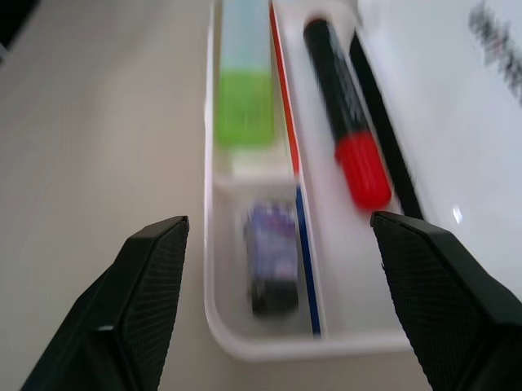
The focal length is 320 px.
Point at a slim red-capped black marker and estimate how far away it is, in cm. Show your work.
Location: (357, 156)
Endpoints: (329, 120), (361, 108)
Size in the image = √((361 - 329)² + (120 - 108)²) = 34 px
True size ≈ 1.6 cm
Distance from the camera = focal length × true size / size in the image = 320 × 1.6 / 34 = 15.1 cm
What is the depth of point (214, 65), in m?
0.166
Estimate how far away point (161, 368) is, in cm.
7.5
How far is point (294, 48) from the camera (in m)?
0.194
